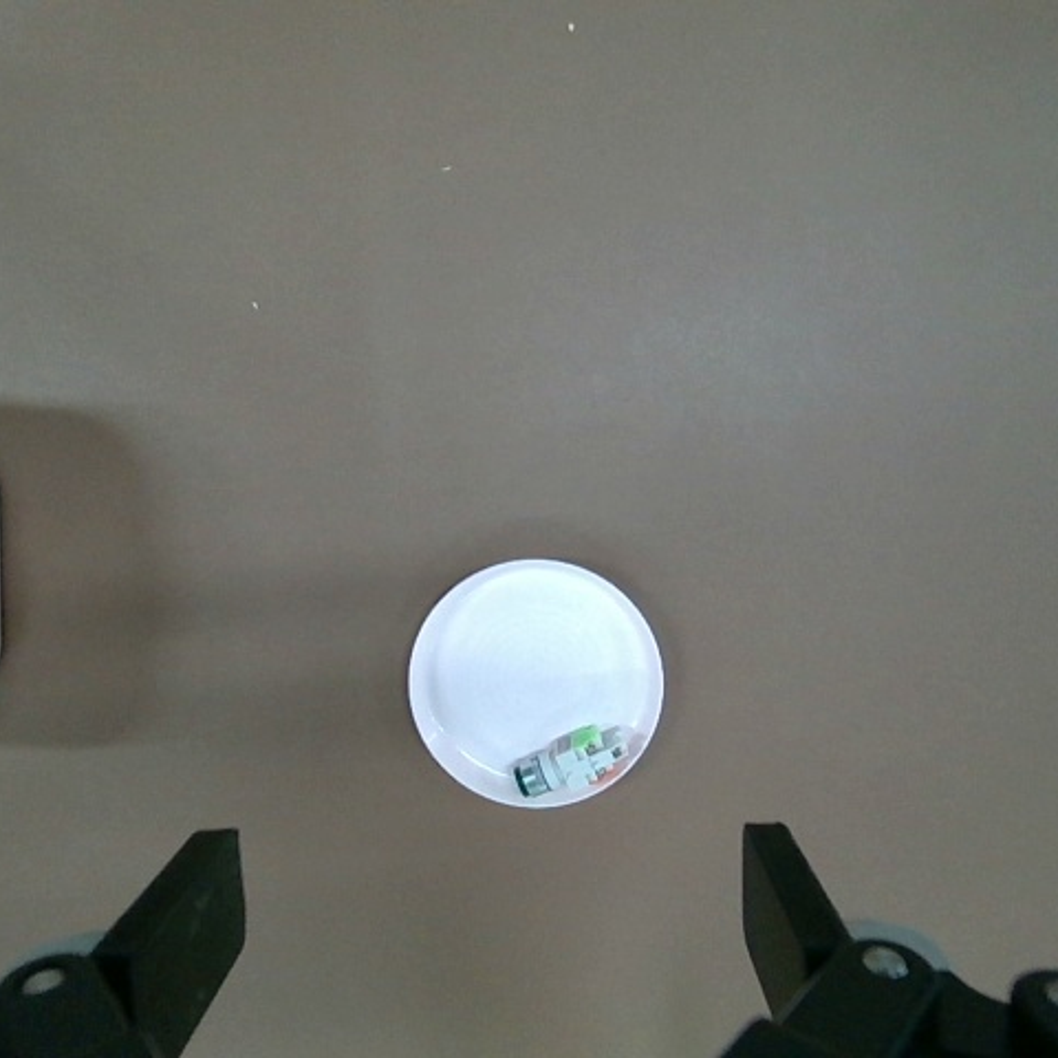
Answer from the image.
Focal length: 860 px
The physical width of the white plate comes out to 18.5 cm.
